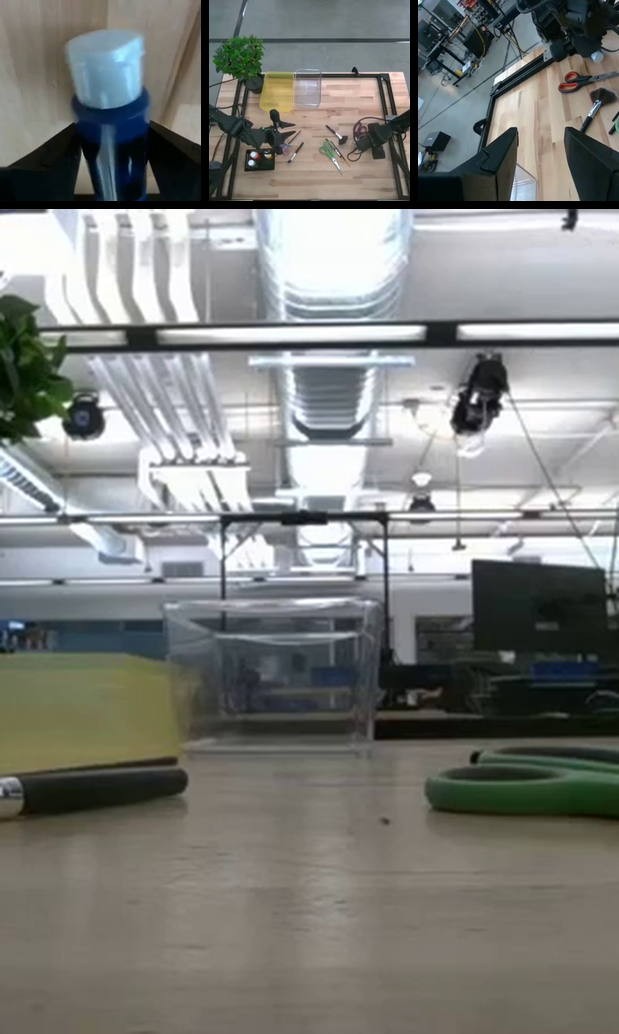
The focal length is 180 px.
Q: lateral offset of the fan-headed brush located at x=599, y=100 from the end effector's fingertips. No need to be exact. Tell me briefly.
About 16 cm right, I think.
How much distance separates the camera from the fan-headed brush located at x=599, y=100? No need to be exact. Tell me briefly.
Its depth is about 41 cm.
